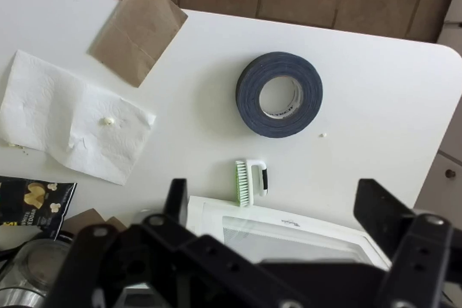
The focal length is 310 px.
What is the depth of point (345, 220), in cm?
72.1
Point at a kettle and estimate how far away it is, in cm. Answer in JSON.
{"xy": [27, 273], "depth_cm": 60.7}
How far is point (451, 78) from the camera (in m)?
0.60
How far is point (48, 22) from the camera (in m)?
0.55
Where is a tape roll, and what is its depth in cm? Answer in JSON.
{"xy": [279, 93], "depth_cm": 60.7}
